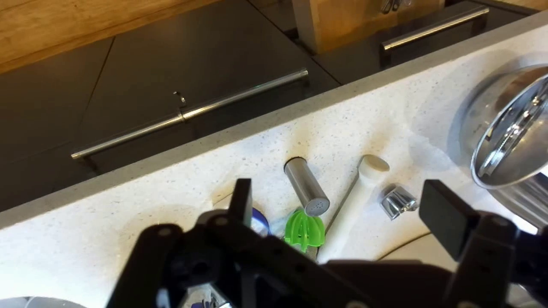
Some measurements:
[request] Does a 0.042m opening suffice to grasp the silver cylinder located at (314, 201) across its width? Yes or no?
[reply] Yes.
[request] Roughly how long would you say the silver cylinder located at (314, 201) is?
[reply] 0.083m.
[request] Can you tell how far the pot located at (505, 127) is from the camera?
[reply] 0.427m.
